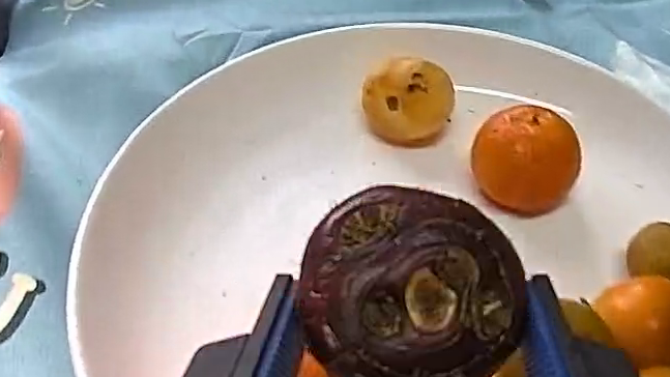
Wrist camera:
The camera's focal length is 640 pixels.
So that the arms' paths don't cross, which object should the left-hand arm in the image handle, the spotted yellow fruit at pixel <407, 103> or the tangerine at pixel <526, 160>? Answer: The spotted yellow fruit
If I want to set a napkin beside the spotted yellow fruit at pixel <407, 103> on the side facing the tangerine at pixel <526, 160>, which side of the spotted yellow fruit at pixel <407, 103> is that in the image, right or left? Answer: Right
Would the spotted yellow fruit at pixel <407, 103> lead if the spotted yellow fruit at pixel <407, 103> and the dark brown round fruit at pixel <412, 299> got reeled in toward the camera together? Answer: No
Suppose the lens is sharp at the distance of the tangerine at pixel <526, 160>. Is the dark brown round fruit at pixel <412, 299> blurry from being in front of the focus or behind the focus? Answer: In front of the focus
